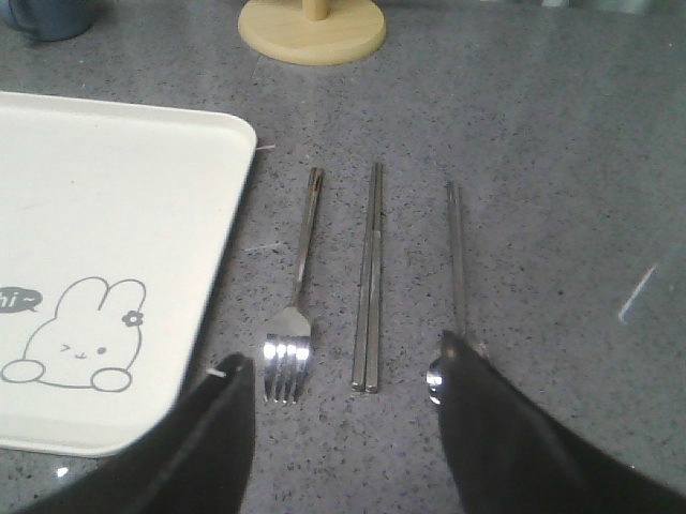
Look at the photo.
Depth-wise, how much farther is pixel x=569, y=95 than pixel x=62, y=322? Report lengths in cm.
18.1 cm

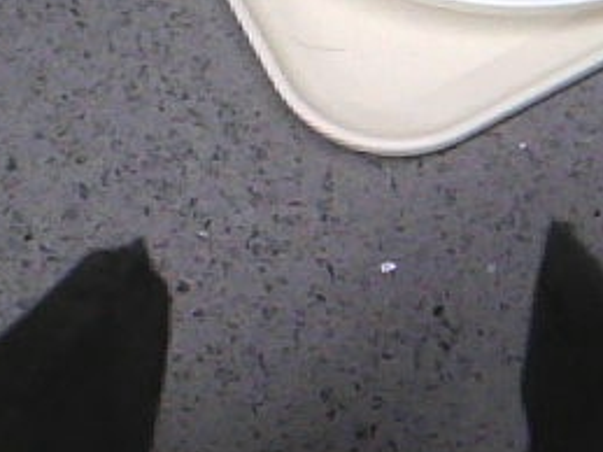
Depth-wise, how much farther is pixel x=499, y=113 than pixel x=126, y=418? Report lengths in cm.
15.9 cm

